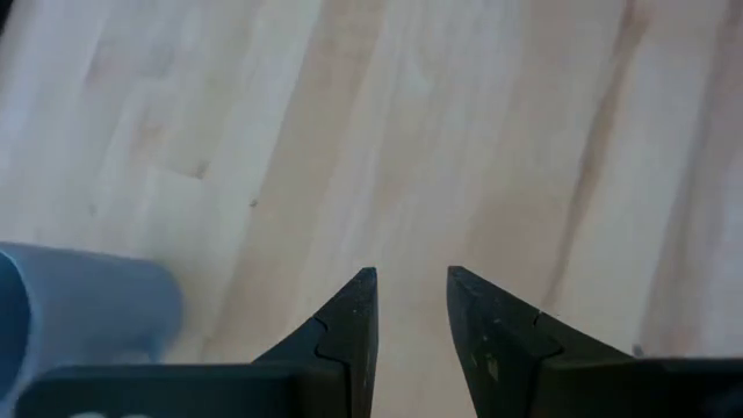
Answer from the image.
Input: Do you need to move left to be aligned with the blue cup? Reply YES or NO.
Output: YES
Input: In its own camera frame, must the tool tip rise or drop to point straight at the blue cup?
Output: Down, in its own frame.
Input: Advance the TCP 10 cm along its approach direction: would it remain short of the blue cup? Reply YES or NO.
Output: NO
